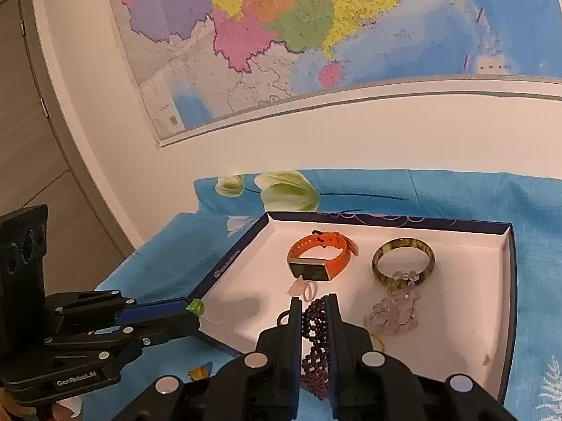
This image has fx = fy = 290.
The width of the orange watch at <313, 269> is 7 cm.
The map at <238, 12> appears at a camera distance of 30 cm.
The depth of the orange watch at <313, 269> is 28 cm.
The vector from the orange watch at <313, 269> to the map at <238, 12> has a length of 35 cm.
